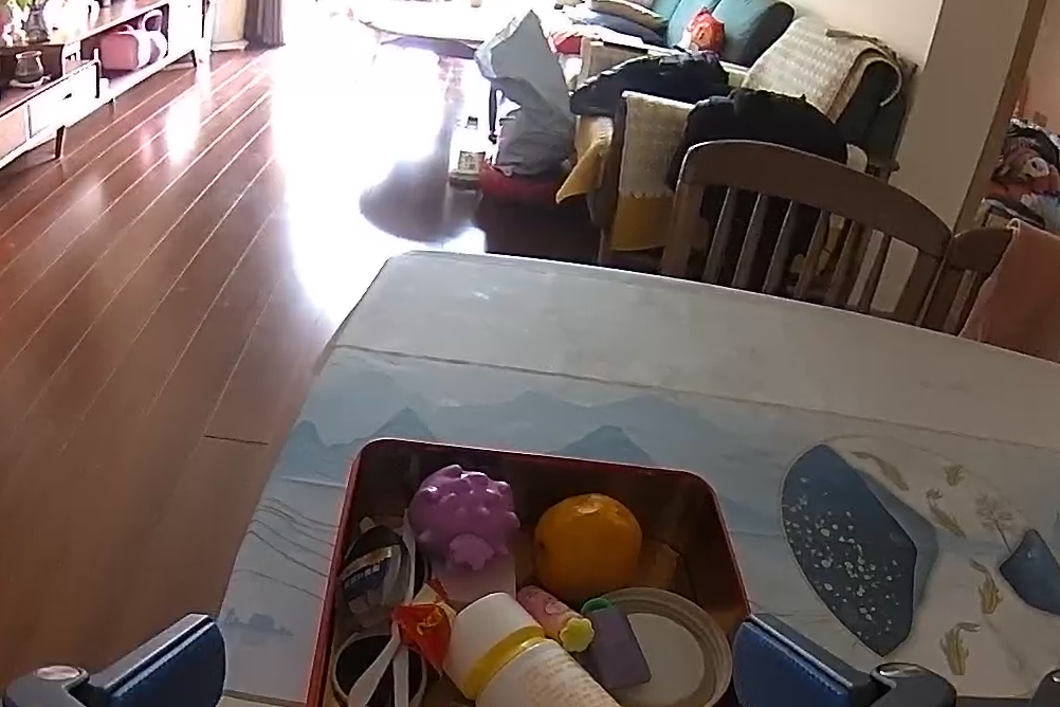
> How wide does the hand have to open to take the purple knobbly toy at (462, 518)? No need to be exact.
5 centimetres.
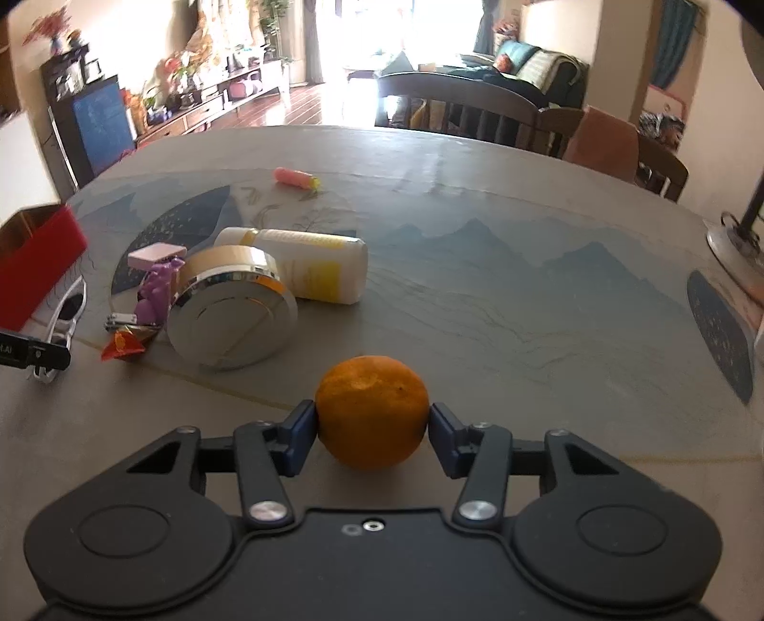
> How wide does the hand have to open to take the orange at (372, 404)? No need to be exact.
4 centimetres.
